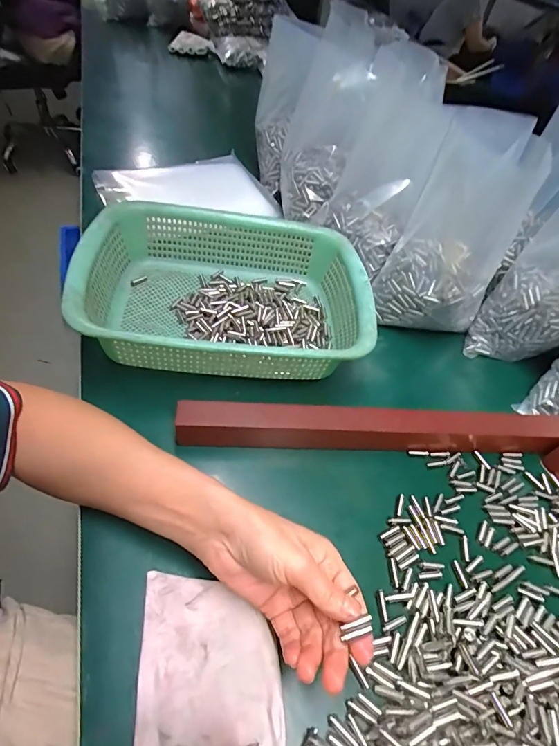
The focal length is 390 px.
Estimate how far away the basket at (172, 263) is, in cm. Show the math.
Opposite edges: (66, 277), (376, 313)
Physical span ≈ 35.4 cm
Apparent span = √((376 − 66)² + (313 − 277)²) = 312 px
Distance = focal length × physical span / apparent span = 390 × 35.4 / 312 = 44.2 cm
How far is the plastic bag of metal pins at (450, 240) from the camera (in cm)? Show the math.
Opposite edges: (534, 136), (437, 331)
Physical span ≈ 26.0 cm
Apparent span = √((534 − 437)² + (331 − 136)²) = 218 px
Distance = focal length × physical span / apparent span = 390 × 26.0 / 218 = 46.5 cm
